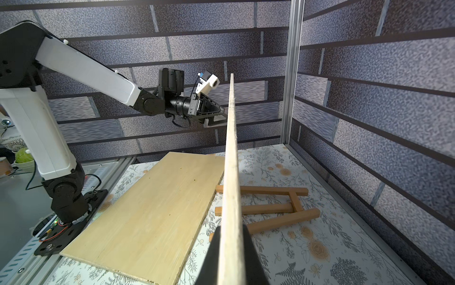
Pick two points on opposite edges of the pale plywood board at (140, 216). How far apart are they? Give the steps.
Actual span ≈ 44.4 cm
Opposite edges: (116, 272), (168, 153)
Span in pixels = √((168 - 116)² + (272 - 153)²) = 130 px
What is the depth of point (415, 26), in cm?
29.1
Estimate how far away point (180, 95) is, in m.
0.499
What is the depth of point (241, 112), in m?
0.735
